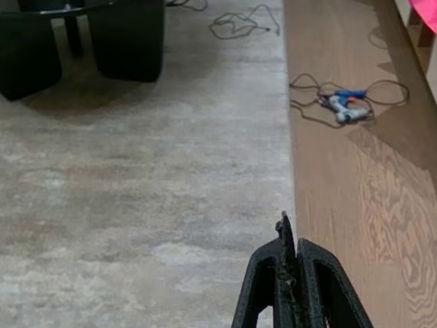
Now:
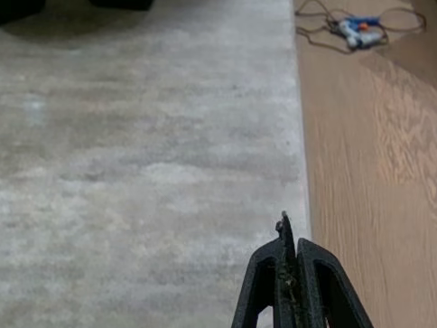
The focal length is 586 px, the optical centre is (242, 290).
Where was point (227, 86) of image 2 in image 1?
[228, 163]
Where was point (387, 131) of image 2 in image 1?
[370, 210]
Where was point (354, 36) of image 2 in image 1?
[343, 111]
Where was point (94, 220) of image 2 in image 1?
[112, 300]
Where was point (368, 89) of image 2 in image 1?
[355, 165]
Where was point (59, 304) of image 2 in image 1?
out of view
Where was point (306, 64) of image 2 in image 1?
[299, 140]
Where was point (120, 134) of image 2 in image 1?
[132, 213]
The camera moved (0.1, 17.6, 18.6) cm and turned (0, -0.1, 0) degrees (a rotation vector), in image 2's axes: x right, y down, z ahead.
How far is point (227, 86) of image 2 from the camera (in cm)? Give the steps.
Same point in image 1: (228, 163)
Lens distortion: small
Without the rotation = (228, 163) rotated by (0, 0.1, 0) degrees = (229, 163)
Disparity in y = 163 - 86 = 77 px
Pixels from centre = 163 - 290 = -127 px
Depth = (focal length × move down - pixels from centre × move ahead) / disparity = (586 × 17.6 - (-127) × 18.6) / 77 = (10313.6 - (-2362.2)) / 77 = 12675.8 / 77 = 164.6 cm
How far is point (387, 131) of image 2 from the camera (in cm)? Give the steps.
Same point in image 1: (370, 210)
Lens distortion: small
Without the rotation = (370, 210) rotated by (0, 0.1, 0) degrees = (371, 210)
Disparity in y = 210 - 131 = 79 px
Pixels from centre = 210 - 290 = -80 px
Depth = (focal length × move down - pixels from centre × move ahead) / disparity = (586 × 17.6 - (-80) × 18.6) / 79 = (10313.6 - (-1488)) / 79 = 11801.6 / 79 = 149.4 cm
